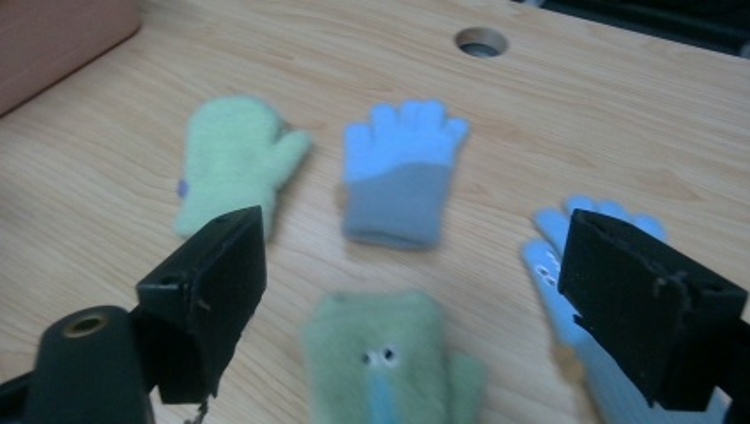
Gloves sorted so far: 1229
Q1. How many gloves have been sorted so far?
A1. So far, 1229 gloves have been sorted.

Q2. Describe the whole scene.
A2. A black gripper is held open above a light wood-grain tabletop with green mittens and blue gloves spread out on it. One green mitten near the bottom has a pair of eyes on it, and there is a round hole in the tabletop near the top. The image is slightly blurry.

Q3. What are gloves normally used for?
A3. Keeping hands warm

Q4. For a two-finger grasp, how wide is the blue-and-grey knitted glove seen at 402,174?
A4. approximately 7.1 cm

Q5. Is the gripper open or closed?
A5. The gripper is open, with a wide gap between its black jaws.

